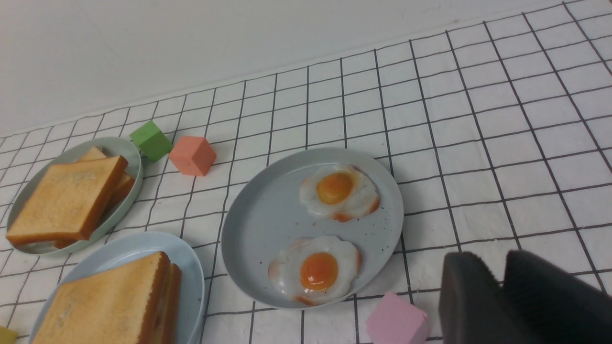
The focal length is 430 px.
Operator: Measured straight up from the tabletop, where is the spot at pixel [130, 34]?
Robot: About 10.7 cm.
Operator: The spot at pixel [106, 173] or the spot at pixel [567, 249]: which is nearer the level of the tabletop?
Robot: The spot at pixel [567, 249].
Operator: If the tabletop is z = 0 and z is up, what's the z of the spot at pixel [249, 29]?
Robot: About 6.8 cm.
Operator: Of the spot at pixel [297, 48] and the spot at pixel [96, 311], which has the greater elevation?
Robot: The spot at pixel [96, 311].
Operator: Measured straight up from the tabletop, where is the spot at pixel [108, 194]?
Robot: About 2.5 cm.
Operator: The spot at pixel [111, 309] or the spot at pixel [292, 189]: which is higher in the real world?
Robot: The spot at pixel [111, 309].
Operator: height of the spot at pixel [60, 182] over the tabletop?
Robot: About 3.5 cm.
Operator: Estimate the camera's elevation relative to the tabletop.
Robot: About 35.5 cm.
